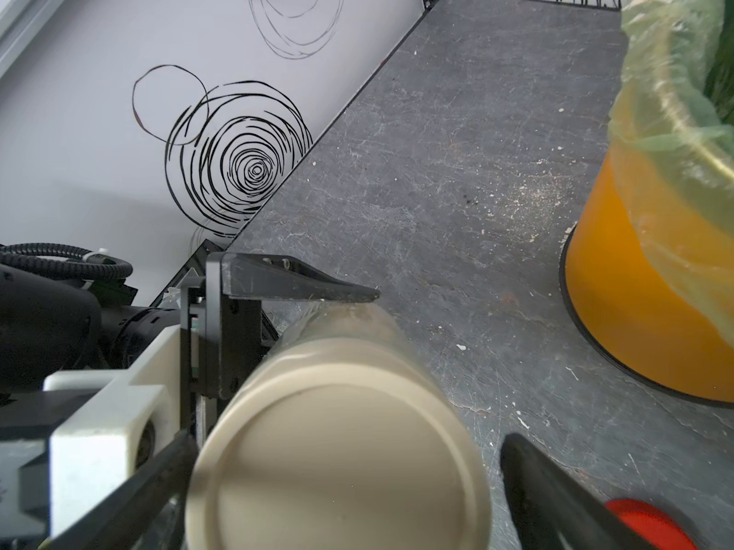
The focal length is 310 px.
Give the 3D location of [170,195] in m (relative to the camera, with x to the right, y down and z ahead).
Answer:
(-0.386, -0.145, 0.582)

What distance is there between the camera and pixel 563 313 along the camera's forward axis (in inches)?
14.72

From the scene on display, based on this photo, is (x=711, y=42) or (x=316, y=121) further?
(x=316, y=121)

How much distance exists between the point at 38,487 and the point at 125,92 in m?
0.581

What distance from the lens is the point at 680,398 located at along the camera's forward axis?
31.4 cm

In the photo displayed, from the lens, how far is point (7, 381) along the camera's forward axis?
0.135 metres

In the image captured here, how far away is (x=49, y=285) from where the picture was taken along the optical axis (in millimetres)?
155

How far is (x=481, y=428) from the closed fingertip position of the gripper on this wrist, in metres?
0.322

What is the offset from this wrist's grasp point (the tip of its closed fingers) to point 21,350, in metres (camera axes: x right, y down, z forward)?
(-0.158, -0.017, 0.040)

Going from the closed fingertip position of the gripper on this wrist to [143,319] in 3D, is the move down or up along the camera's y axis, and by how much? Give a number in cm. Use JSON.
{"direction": "up", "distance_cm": 2.4}

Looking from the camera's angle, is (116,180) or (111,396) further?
(116,180)

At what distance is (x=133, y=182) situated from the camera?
1.737 feet

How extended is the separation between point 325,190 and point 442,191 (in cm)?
22.4

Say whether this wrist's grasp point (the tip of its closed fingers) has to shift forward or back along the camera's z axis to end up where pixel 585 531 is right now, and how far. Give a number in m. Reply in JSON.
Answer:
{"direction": "back", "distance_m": 0.029}

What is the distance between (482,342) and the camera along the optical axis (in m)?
0.395

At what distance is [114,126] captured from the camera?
473 mm

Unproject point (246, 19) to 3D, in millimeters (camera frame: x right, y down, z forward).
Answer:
(-208, -410, 516)

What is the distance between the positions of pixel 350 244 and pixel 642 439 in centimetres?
41.4

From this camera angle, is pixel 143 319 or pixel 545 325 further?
pixel 545 325

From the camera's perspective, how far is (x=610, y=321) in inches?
11.75

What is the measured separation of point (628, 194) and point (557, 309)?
21.1 cm

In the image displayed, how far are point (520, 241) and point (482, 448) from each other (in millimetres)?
245

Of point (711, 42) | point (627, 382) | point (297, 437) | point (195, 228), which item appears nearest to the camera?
point (297, 437)

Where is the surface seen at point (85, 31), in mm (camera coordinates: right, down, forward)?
(-390, -314, 401)

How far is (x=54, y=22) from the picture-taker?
0.379 metres

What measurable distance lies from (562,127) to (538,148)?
4.1cm

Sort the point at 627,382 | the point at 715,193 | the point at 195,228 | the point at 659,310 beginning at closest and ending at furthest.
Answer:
1. the point at 715,193
2. the point at 659,310
3. the point at 627,382
4. the point at 195,228
